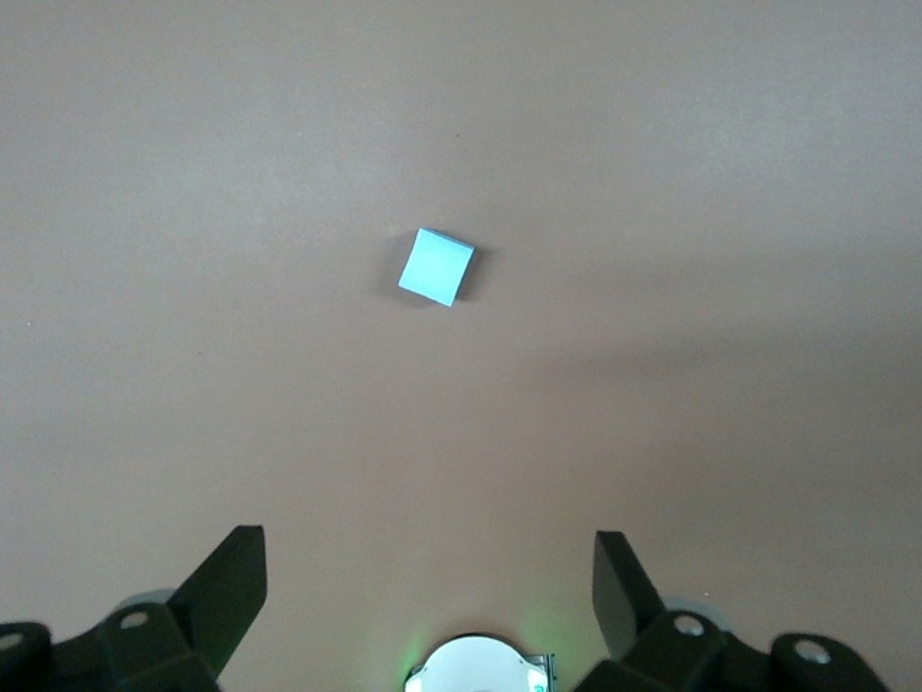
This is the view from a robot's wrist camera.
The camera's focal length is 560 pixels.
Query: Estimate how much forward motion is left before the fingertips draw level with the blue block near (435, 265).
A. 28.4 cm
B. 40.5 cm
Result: B
